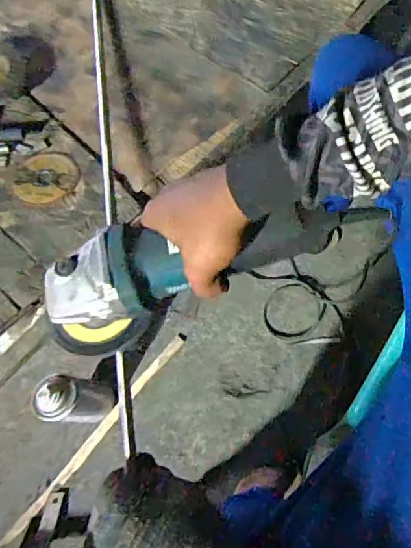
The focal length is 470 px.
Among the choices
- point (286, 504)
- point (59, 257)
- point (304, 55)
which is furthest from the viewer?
point (304, 55)

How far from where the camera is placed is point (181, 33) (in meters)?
0.64

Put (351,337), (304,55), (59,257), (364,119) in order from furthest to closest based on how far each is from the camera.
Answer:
(351,337), (304,55), (59,257), (364,119)

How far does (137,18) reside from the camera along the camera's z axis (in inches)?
25.71

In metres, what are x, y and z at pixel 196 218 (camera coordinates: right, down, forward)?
(-0.003, -0.045, 0.356)

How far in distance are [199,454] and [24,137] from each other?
57.2cm

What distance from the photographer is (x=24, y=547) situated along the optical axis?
827 mm

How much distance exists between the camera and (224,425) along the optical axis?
2.858ft

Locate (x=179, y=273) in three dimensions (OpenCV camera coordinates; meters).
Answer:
(-0.016, -0.005, 0.401)

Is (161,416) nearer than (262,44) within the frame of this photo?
No

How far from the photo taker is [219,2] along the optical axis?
644mm

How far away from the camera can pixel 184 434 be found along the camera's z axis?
2.854 ft

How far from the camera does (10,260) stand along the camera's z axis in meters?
0.54

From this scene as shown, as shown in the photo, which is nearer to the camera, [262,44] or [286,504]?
[286,504]

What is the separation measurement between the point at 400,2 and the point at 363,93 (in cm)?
44.0

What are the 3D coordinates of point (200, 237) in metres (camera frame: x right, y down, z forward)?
(0.000, -0.031, 0.358)

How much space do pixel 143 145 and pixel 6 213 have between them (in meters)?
0.17

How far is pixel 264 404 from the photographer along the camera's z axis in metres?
0.88

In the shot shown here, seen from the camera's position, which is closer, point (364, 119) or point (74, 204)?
point (364, 119)

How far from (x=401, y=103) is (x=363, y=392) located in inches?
12.55

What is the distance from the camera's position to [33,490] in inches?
37.12

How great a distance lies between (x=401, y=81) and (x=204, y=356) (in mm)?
687

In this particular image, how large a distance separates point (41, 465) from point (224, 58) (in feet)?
2.53
